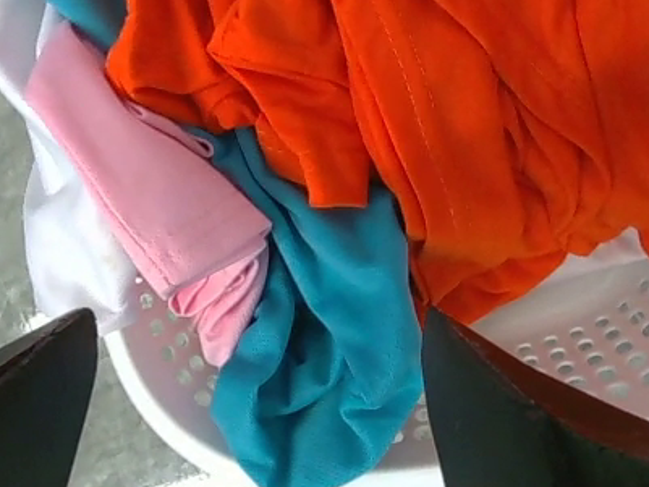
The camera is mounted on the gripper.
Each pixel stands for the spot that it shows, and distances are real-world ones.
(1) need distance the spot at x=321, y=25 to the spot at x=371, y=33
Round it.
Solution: From the spot at x=321, y=25 to the spot at x=371, y=33 it is 2 cm.
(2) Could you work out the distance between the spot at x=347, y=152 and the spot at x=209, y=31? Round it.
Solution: The segment joining the spot at x=347, y=152 and the spot at x=209, y=31 has a length of 6 cm.
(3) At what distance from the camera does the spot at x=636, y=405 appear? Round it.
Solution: Seen from the camera, the spot at x=636, y=405 lies at a depth of 22 cm.
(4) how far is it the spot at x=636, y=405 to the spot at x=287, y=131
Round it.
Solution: From the spot at x=636, y=405 to the spot at x=287, y=131 it is 15 cm.
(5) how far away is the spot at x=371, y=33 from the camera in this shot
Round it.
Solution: The z-distance from the camera to the spot at x=371, y=33 is 20 cm.
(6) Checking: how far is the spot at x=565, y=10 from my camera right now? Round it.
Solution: The camera is separated from the spot at x=565, y=10 by 21 cm.
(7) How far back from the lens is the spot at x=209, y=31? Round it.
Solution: The distance from the camera to the spot at x=209, y=31 is 21 cm.
